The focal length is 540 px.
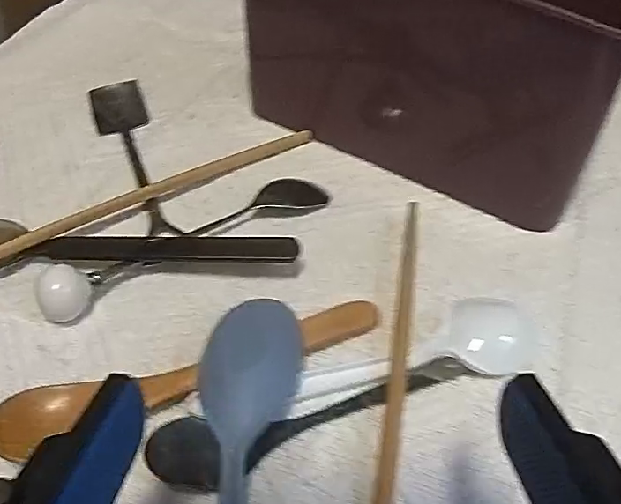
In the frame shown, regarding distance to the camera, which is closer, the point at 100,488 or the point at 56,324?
the point at 100,488

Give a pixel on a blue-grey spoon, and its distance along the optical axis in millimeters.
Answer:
[242,429], 153 millimeters

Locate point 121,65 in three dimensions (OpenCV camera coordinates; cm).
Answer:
(-12.8, -12.5, 33.6)

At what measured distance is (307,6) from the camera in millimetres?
230

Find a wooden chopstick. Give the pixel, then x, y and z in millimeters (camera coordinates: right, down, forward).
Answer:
(383,473), at (22, 69, 158)

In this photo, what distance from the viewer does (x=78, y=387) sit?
171mm

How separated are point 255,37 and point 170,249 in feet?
0.405

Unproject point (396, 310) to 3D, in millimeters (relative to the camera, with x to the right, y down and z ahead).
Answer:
(33, 22, 204)

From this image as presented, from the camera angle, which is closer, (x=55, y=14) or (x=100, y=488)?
(x=100, y=488)

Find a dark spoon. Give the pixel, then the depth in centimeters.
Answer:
(184, 451), 15.5 centimeters

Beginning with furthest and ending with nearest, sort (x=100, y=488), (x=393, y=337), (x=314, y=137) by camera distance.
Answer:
(x=314, y=137) > (x=393, y=337) > (x=100, y=488)

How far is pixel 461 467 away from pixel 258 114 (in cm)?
21.2

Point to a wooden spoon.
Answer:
[149, 394]

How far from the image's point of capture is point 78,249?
0.211 meters

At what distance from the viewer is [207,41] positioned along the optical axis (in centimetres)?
36.0

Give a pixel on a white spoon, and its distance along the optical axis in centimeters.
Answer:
(480,341), 18.8 centimeters

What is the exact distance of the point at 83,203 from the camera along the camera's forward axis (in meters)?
0.242

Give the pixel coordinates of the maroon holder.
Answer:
(431, 68)

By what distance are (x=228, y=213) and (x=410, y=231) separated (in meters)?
0.081

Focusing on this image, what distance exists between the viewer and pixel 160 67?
332 millimetres

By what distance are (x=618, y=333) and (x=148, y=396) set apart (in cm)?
18.3

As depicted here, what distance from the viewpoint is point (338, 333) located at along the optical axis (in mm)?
192

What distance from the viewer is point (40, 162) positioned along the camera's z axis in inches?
10.39
